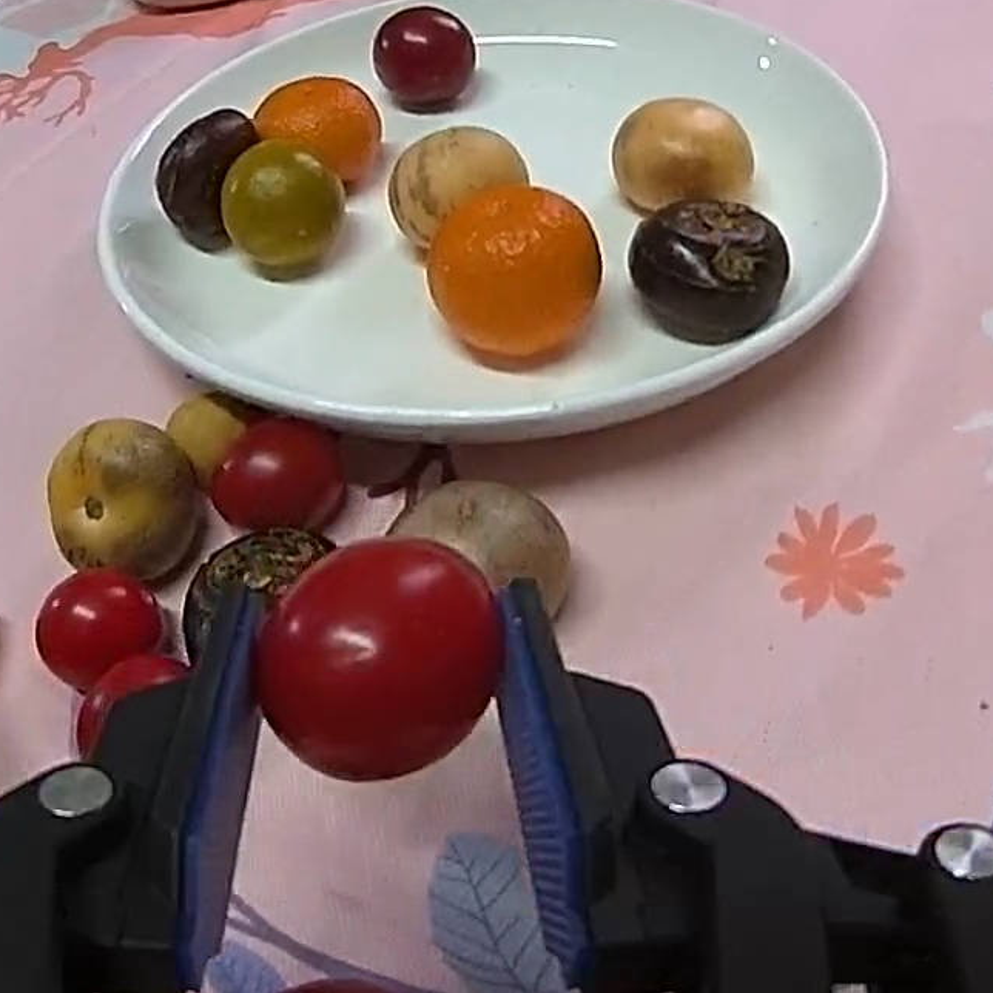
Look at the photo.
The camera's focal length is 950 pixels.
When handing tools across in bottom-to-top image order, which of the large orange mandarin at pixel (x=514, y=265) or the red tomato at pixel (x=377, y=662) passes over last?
The large orange mandarin.
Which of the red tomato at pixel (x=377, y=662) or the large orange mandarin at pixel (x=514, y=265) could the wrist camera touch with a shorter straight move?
The red tomato.
